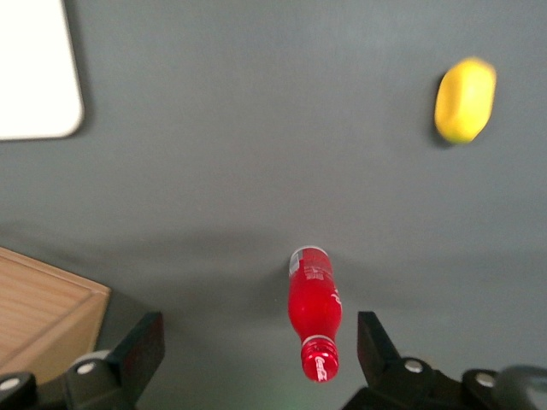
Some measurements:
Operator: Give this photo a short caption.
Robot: A robot gripper reaches towards a red bottle on a grey surface.
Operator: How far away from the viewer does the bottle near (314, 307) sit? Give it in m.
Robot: 0.269 m
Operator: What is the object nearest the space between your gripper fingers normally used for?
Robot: Holding a drink
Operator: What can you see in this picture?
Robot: A red bottle and a yellow object are on a grey surface, with part of a wooden item and a white rounded-corner item at the left and black gripper fingers at the bottom.
